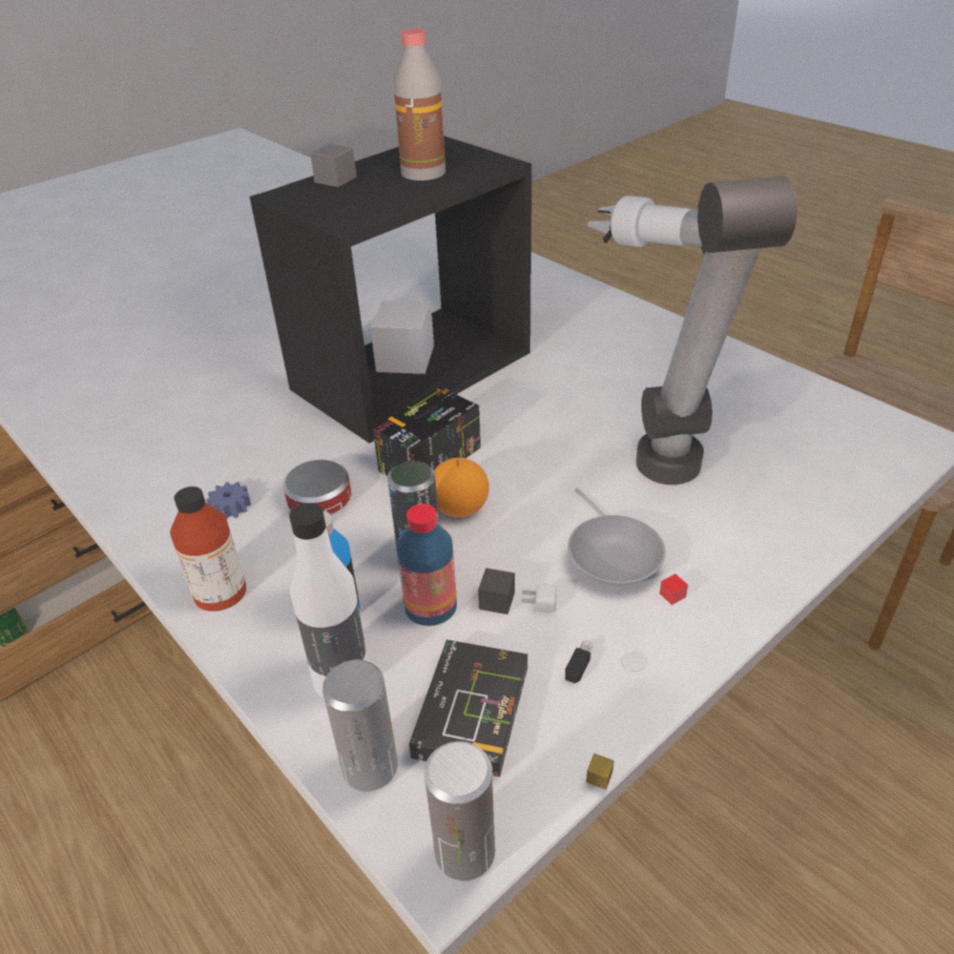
How far away from the viewer does point 284,249 sit, in cm?
Answer:
111.9
Point 435,337: how much farther than the can seen at 461,810, in cm?
Answer:
75.1
Tell me the distance from the camera to the box seen at 403,337. In cm, please.
Answer:
127.5
Which is closer: point 465,305, point 578,541?
Answer:
point 578,541
Judge whether the bottle seen at 206,552 lies more than 40 centimeters away from the camera. (Y/N)
Answer:
Y
Point 626,541 is how far from the camera, in cm?
Answer:
102.6
How far away does point 28,327 sit from the point where this was shot, in cm?
Answer:
149.9
Report the depth value at point 459,593. In cm, please.
Answer:
97.8
